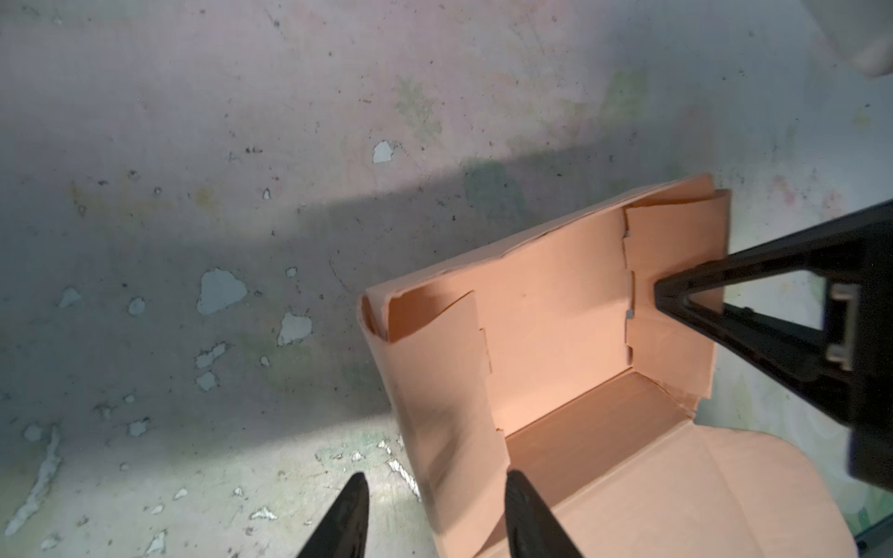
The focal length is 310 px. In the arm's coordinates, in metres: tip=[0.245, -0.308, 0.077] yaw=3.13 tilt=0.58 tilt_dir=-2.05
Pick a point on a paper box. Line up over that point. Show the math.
Paper box: pixel (541, 375)
Going straight down, the gripper lands at: (392, 418)
Gap right in the picture ≈ 0.082 m
Gap up in the picture ≈ 0.018 m
Picture right, in the arm's axes = (cos(yaw), sin(yaw)) = (cos(3.13), sin(3.13)) = (-1.000, 0.012)
Picture up, in the arm's axes = (-sin(yaw), cos(yaw)) = (-0.012, -1.000)
Move = gap right · picture right + gap up · picture up = 0.082 · (-1.000, 0.012) + 0.018 · (-0.012, -1.000) = (-0.082, -0.017) m
Goal = tip + move = (0.245, -0.308) + (-0.082, -0.017) = (0.163, -0.325) m
Length of the move = √((-0.082)² + (-0.017)²) = 0.084 m
Lined up before moving (within 0.02 m)? 0.084 ≥ 0.02, so no
